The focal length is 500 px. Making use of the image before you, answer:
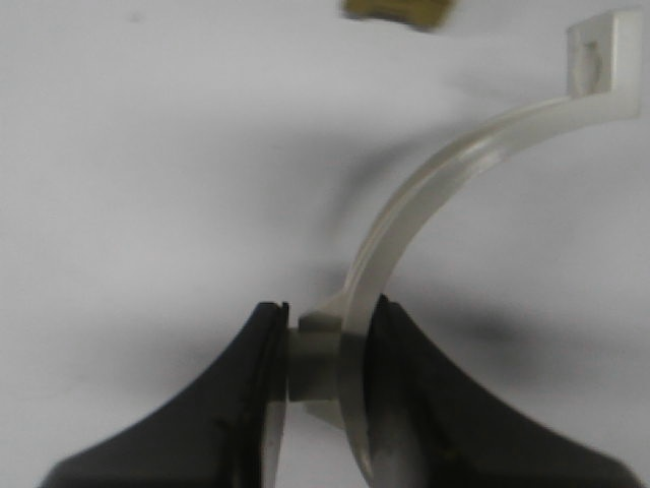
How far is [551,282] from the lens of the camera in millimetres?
181

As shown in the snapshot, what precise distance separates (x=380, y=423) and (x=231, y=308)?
90 mm

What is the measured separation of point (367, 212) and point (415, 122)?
0.036m

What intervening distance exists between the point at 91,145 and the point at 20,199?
0.031 meters

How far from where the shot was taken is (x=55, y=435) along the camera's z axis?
0.177 metres

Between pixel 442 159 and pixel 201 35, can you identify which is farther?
pixel 201 35

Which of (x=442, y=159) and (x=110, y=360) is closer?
(x=442, y=159)

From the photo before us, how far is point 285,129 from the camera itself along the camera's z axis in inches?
6.90

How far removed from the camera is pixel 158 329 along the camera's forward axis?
0.580ft

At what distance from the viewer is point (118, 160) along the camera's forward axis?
17.4cm

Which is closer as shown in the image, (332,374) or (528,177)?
(332,374)

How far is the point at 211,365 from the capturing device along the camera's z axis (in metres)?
0.090

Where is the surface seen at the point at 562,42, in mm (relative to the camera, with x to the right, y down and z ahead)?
(83, -63, 177)

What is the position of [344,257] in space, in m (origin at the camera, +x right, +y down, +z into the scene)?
(0.007, 0.013, 0.178)

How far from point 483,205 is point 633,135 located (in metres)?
0.059

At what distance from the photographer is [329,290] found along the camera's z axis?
0.178 metres

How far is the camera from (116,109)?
17.3cm

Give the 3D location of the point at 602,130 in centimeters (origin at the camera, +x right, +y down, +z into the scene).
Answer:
(9.9, -3.2, 17.9)

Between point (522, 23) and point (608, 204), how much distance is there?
71 mm

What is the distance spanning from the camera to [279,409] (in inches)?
4.21

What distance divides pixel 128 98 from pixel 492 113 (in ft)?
0.417
